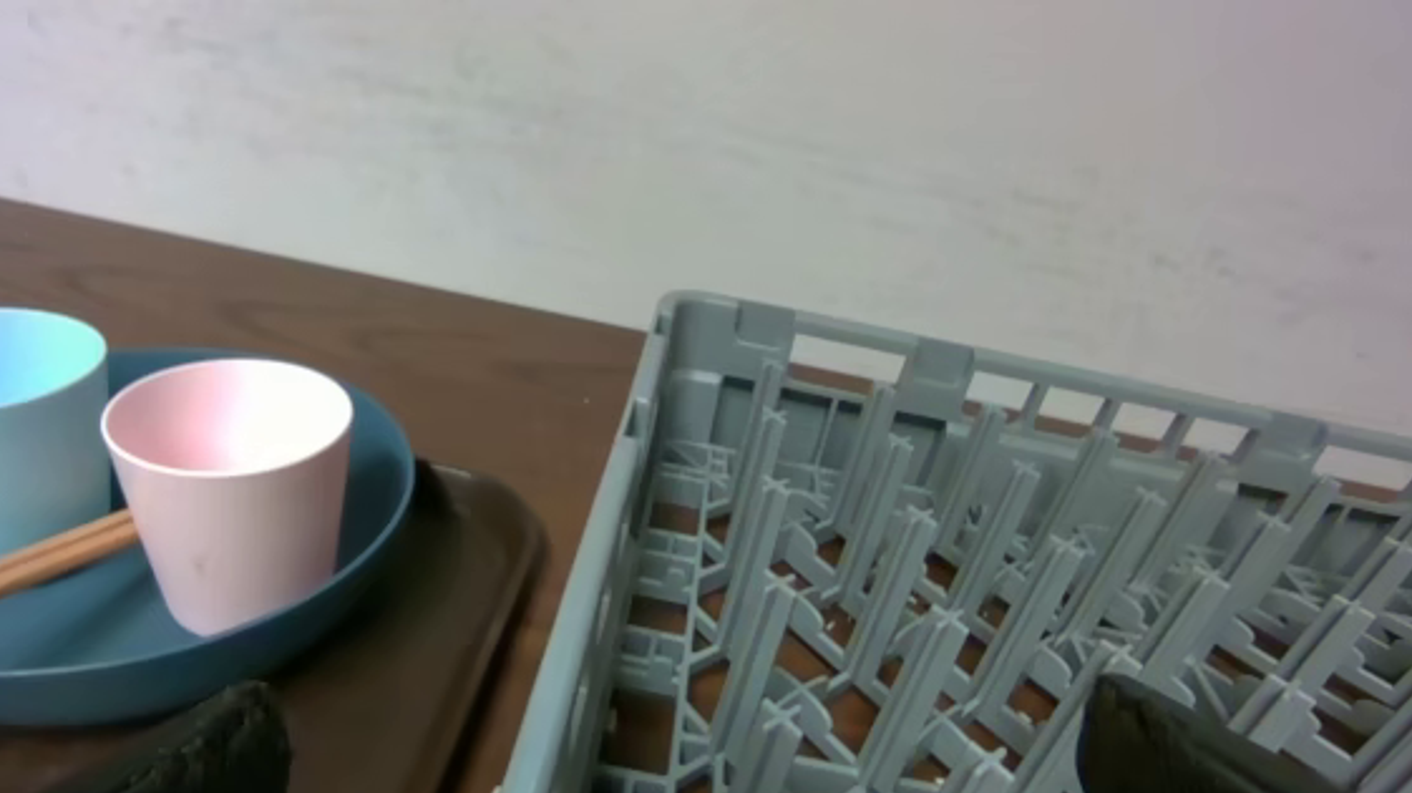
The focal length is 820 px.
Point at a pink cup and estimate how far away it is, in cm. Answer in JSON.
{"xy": [227, 429], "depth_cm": 30.6}
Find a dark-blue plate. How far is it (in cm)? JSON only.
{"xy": [64, 675], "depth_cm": 22.6}
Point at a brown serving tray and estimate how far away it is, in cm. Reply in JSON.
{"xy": [378, 691], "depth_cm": 29.3}
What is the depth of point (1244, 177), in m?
0.525
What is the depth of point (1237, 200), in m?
0.532
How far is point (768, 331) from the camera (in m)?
0.410
